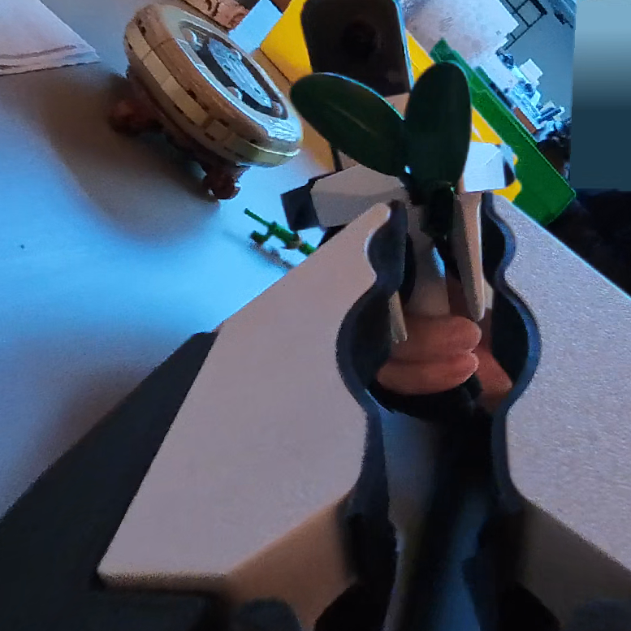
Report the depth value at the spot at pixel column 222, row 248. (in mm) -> 346 millimetres
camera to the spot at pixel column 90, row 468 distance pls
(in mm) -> 83 millimetres
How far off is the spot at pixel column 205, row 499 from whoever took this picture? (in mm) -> 77 millimetres
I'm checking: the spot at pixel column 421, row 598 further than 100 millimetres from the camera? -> Yes
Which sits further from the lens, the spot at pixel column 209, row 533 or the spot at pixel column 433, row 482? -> The spot at pixel column 433, row 482
